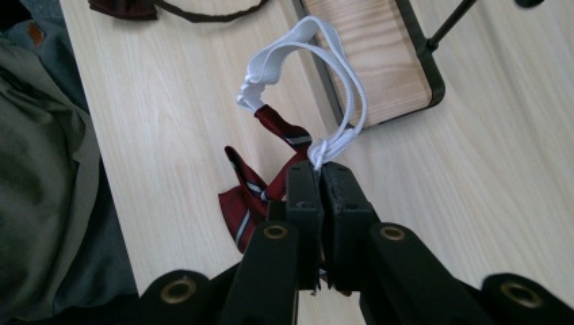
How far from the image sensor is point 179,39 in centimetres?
29.8

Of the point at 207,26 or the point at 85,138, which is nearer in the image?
the point at 207,26

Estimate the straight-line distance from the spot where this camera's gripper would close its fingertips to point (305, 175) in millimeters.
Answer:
13

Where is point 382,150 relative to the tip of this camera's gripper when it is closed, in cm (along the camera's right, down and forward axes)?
(8.6, -1.8, 17.8)

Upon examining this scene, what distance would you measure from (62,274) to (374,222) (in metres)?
0.417

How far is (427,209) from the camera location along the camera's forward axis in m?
0.286

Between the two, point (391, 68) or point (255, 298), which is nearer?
point (255, 298)

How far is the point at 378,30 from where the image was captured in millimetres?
290

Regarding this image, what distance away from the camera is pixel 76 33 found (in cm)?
29.7

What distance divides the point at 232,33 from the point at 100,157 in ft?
0.696

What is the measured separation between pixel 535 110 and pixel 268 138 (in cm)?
27.1

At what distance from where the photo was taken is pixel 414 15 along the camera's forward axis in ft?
0.940

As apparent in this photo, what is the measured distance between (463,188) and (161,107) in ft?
1.012

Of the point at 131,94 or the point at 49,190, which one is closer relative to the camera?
the point at 131,94

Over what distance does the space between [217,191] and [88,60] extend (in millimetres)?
187

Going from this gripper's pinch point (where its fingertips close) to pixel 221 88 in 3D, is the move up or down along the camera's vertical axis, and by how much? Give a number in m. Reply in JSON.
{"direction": "up", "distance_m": 0.080}

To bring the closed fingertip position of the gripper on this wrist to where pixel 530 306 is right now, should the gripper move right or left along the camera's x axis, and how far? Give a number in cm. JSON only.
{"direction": "right", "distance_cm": 3.4}

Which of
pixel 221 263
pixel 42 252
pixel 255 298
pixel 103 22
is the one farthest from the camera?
pixel 42 252

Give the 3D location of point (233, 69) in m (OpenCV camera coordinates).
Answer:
(-0.053, -0.093, 0.295)

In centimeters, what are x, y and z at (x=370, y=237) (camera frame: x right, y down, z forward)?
(2.0, 1.8, 7.0)

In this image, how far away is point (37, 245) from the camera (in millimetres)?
326

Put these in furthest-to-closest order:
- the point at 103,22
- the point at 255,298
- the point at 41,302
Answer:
the point at 41,302 → the point at 103,22 → the point at 255,298

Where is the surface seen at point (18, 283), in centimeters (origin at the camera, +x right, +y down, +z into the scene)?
(-30.0, 13.6, 32.8)

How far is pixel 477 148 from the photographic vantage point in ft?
0.956

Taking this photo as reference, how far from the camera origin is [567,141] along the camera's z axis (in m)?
0.293

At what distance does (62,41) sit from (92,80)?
0.117 m

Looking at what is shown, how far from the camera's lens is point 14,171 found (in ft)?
1.050
